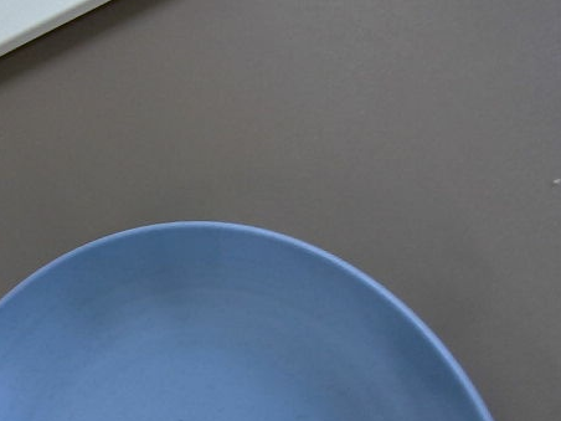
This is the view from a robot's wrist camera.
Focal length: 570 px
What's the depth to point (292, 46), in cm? 26.5 cm
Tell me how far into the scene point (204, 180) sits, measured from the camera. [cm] 25.3 cm
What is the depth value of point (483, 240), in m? 0.225 m
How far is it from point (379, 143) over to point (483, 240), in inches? 2.3 in
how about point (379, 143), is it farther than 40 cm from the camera No
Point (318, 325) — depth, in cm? 21.5 cm
